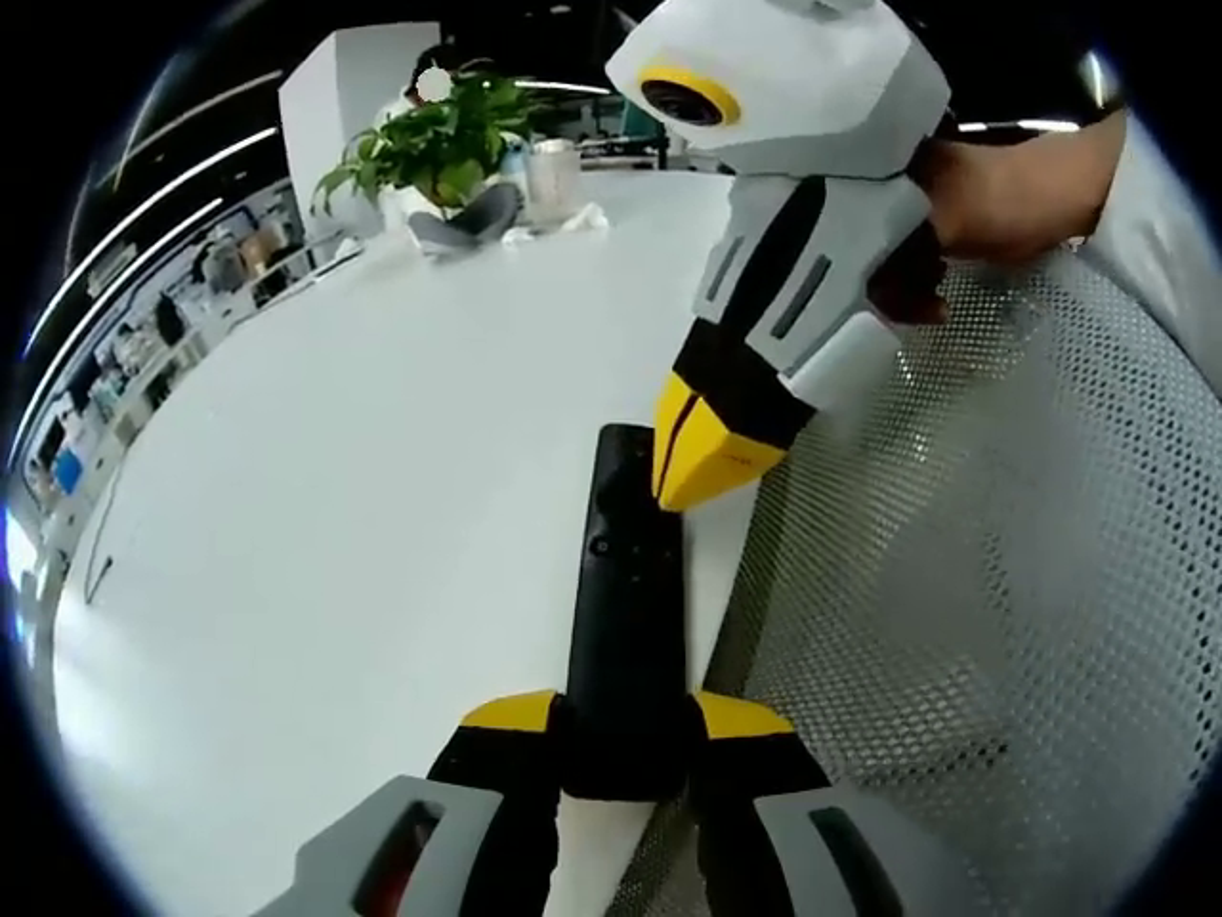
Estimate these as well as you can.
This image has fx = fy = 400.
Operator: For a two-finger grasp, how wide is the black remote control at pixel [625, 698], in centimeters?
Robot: Best guess: 3.6 centimeters.
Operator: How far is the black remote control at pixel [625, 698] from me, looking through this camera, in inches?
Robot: 4.2 inches from the camera.
